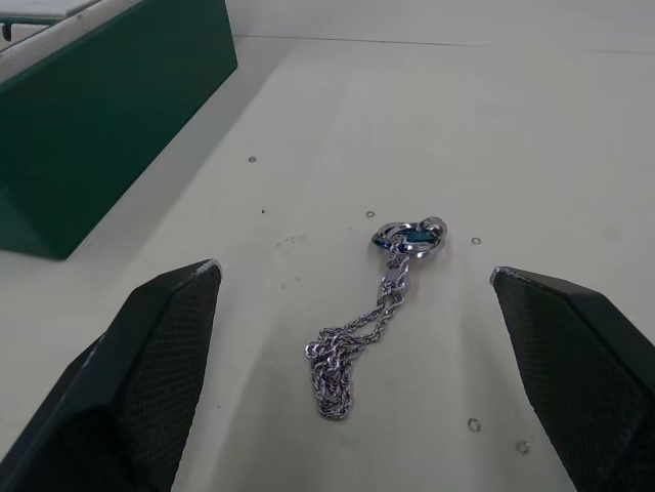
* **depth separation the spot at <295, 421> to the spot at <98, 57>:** 4.6 cm
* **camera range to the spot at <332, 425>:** 10.2 cm
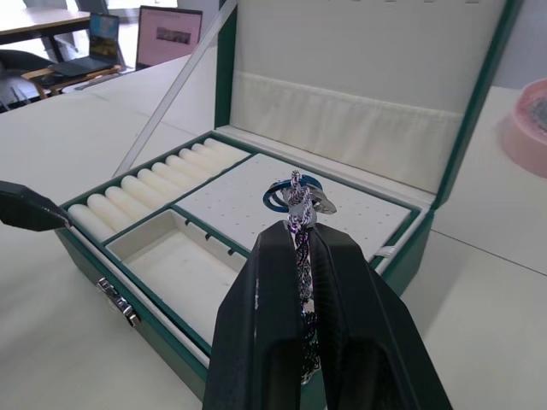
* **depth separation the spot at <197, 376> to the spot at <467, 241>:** 12.3 cm
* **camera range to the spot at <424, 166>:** 23.7 cm
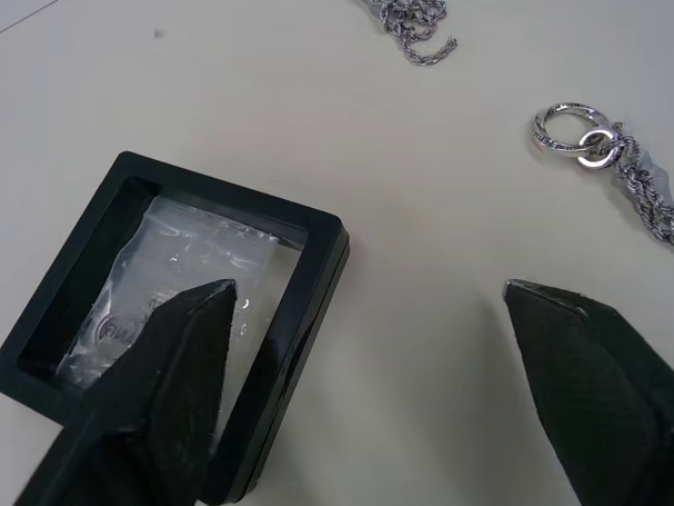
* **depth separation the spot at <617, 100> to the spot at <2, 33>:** 5.6 cm
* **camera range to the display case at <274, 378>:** 9.4 cm
